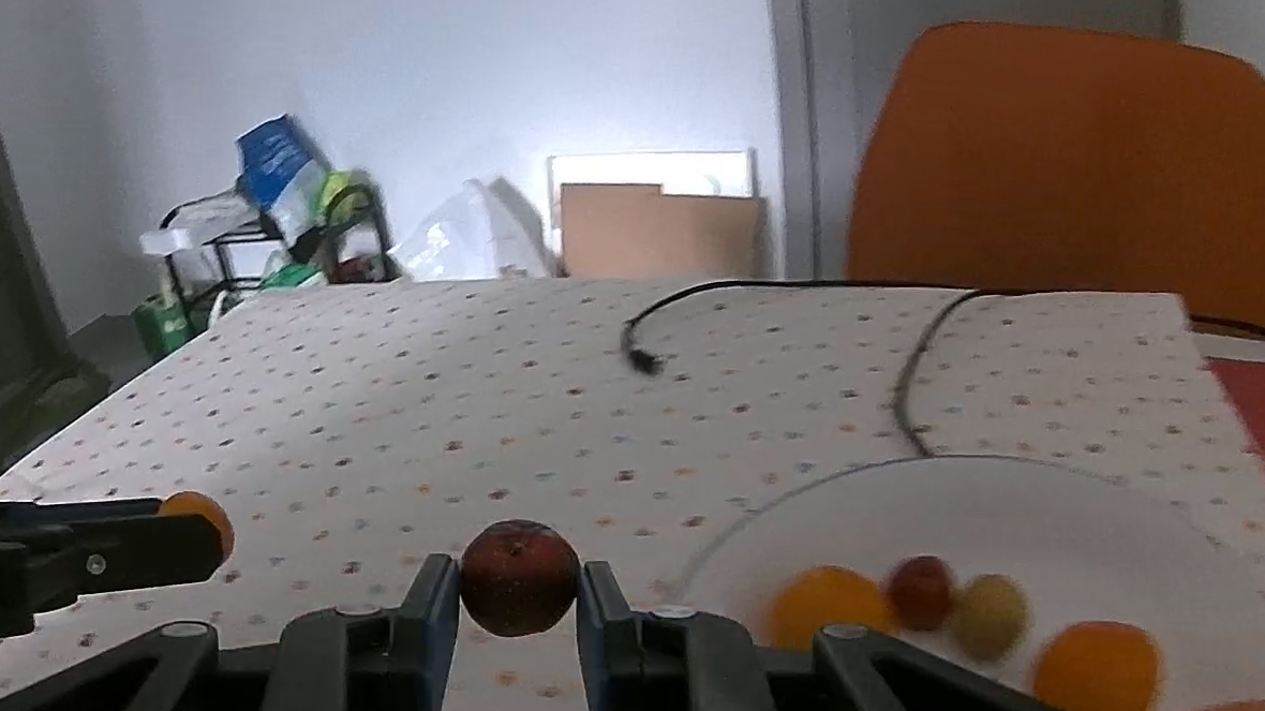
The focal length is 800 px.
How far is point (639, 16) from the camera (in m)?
1.561
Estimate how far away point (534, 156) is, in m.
1.811
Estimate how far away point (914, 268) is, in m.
0.574
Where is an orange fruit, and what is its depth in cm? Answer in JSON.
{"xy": [1099, 670], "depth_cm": 17.2}
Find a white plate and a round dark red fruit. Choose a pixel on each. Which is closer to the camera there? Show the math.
White plate: pixel (1092, 549), depth ~ 22.5 cm
Round dark red fruit: pixel (515, 568), depth ~ 12.6 cm
Comparison: 12.6 < 22.5
Closer: round dark red fruit
